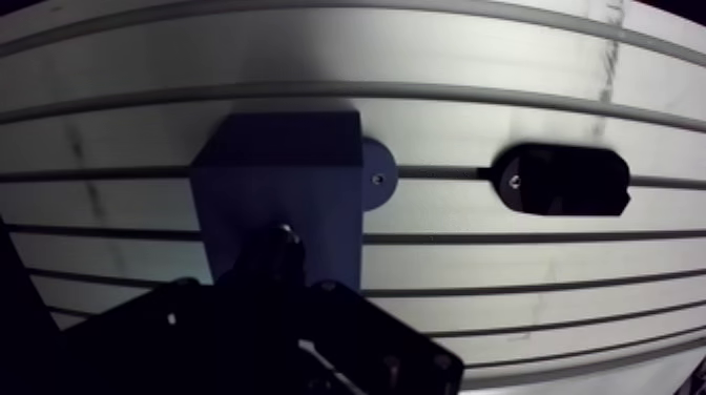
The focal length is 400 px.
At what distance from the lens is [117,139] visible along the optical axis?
0.226 m

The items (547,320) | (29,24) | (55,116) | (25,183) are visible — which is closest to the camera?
(29,24)

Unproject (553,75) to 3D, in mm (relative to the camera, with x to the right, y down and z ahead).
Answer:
(119, -78, 203)

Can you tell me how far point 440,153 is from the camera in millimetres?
233

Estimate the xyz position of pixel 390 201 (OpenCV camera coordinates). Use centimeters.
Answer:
(2.6, -0.4, 25.0)

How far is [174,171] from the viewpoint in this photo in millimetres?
245

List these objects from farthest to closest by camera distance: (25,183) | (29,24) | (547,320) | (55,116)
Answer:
(547,320) > (25,183) > (55,116) > (29,24)

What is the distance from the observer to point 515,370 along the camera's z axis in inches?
13.99

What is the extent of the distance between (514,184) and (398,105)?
3.39 inches

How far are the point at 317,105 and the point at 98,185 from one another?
0.166 metres

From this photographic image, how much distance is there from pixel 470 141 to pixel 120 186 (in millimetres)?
230

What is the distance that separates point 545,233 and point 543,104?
0.100 m

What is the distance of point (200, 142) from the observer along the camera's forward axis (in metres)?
0.229

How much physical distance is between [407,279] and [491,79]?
0.495 ft

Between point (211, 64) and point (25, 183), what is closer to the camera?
point (211, 64)

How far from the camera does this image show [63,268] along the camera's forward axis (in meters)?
0.287

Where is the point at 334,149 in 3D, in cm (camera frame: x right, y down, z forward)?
(-0.6, -2.6, 17.5)

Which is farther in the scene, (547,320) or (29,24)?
(547,320)

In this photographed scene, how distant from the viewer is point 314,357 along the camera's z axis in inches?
3.85

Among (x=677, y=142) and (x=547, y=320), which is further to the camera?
(x=547, y=320)

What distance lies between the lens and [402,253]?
273 mm

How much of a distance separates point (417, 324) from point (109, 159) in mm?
261

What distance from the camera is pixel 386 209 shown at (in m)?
0.254
